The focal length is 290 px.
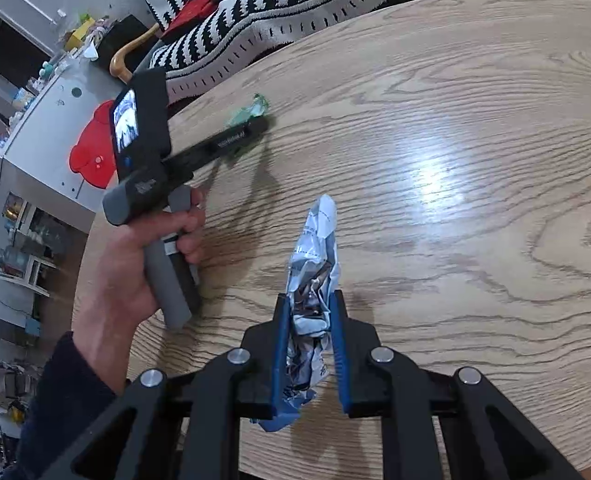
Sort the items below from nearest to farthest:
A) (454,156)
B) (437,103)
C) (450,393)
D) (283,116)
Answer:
(450,393), (454,156), (437,103), (283,116)

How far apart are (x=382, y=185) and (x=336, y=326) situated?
137mm

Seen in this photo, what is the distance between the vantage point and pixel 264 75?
0.373 meters

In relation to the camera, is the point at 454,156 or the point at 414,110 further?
the point at 414,110

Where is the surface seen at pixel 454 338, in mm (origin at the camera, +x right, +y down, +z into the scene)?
(92, 59, 141)

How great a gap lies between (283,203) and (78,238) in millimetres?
3054

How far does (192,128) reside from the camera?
42.9 centimetres

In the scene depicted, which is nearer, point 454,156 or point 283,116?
point 454,156

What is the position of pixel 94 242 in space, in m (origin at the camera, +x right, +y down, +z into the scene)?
(-0.463, 0.009, 0.534)

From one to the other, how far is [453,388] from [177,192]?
9.00 inches

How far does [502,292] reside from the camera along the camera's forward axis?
0.438ft

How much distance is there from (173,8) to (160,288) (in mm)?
1436

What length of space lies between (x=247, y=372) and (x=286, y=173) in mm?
213

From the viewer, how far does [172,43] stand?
84.6 cm

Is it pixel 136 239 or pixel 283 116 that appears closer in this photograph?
pixel 136 239

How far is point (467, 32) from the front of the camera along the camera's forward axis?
0.208m

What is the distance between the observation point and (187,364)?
0.245 m

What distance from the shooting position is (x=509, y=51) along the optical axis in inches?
6.83

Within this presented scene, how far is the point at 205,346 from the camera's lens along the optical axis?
0.789 feet

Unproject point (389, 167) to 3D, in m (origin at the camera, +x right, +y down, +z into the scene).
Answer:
(0.072, -0.056, 0.207)

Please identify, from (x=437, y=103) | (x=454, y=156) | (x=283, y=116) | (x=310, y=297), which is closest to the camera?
(x=310, y=297)

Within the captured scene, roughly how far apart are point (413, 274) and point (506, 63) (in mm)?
226

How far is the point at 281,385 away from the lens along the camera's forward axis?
0.247ft
